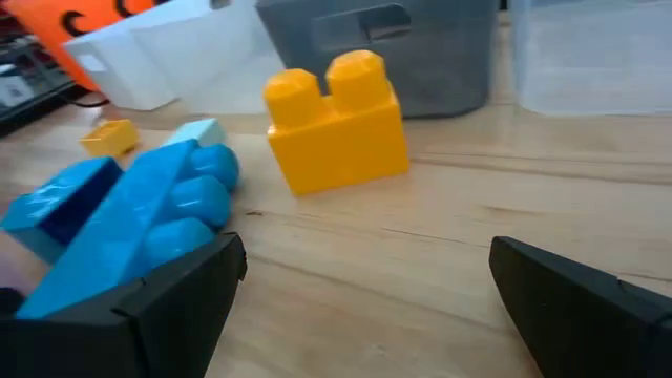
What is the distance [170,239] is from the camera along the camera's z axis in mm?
139

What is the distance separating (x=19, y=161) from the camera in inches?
14.11

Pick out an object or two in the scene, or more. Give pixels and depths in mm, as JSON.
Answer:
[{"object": "yellow brick", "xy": [336, 121], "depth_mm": 158}, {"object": "blue brick", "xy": [131, 225], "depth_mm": 146}]

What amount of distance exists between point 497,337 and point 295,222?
0.097 meters

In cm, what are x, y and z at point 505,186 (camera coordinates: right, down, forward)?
(7.2, -0.2, 14.5)

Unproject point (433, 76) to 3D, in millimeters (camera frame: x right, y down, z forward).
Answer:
(55, -64, 192)

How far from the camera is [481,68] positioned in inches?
7.35

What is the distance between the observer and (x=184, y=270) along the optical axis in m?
0.078

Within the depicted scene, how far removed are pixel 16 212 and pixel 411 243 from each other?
213 millimetres

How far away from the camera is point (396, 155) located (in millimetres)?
167

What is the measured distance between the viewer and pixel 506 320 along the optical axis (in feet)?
0.339

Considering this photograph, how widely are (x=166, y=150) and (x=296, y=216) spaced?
0.086 meters

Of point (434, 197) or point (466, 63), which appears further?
point (466, 63)

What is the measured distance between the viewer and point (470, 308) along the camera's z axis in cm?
10.9

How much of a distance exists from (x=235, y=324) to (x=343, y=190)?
0.259 feet

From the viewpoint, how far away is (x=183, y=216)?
0.161 metres
